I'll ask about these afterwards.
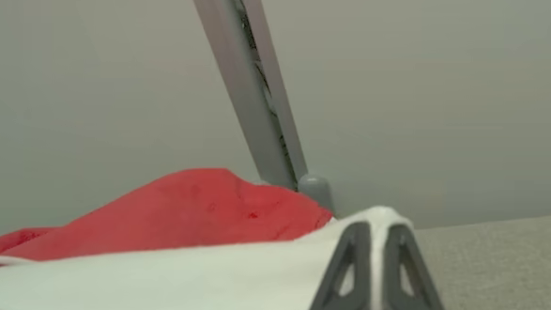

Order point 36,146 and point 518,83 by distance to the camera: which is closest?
point 518,83

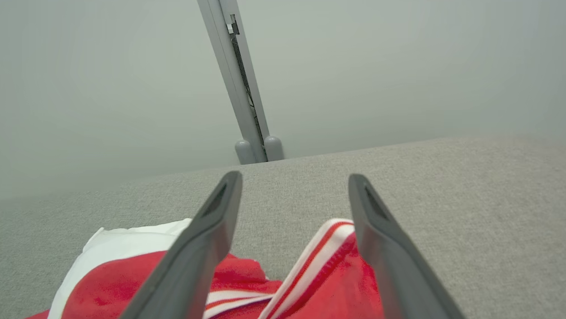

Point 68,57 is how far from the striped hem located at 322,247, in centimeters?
about 65.3 cm

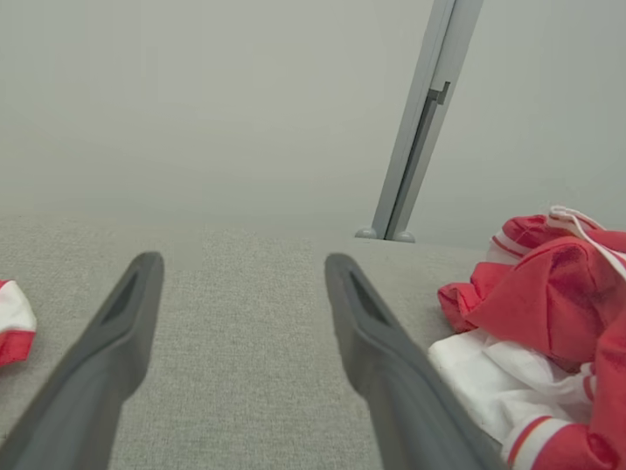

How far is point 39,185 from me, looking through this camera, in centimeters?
about 66.9 cm

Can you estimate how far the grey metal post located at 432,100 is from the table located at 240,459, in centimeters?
about 63.7 cm

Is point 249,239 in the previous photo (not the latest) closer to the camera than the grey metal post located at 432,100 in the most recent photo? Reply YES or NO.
YES

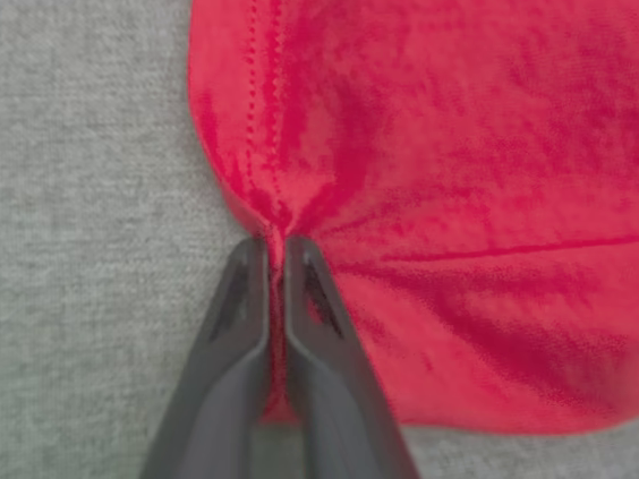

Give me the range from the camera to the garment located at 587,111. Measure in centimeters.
about 10.8 cm

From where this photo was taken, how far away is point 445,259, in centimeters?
about 9.8 cm

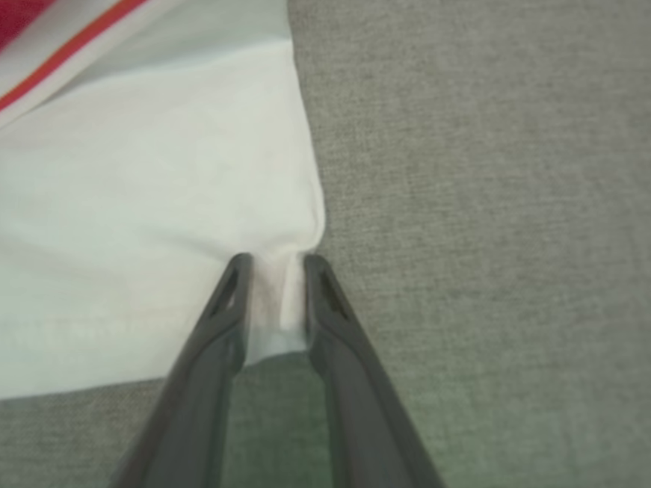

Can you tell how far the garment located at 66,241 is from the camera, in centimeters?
about 8.9 cm

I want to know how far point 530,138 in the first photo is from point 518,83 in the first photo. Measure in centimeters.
about 7.2 cm

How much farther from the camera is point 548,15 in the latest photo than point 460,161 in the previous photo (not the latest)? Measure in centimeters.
2.3 cm

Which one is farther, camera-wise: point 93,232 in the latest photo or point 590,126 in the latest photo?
point 590,126 in the latest photo

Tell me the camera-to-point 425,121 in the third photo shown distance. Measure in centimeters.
about 72.3 cm

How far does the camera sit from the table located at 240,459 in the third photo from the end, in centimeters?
about 20.6 cm

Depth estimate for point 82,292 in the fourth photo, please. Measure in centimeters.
about 8.9 cm

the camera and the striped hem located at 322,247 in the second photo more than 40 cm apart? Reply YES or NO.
NO

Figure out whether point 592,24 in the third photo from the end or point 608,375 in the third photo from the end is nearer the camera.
point 608,375 in the third photo from the end

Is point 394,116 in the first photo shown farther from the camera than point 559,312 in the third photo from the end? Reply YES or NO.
YES

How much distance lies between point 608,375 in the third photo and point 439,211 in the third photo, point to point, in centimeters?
about 59.2 cm

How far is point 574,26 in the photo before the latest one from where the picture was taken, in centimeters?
about 10.9 cm

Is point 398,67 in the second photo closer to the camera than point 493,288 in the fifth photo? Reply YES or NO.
NO

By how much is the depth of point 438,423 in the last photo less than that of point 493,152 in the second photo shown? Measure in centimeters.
19.9 cm

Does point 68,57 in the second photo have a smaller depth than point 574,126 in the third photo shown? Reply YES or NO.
YES

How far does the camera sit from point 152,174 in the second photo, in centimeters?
about 71.9 cm

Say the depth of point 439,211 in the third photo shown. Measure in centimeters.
about 79.0 cm

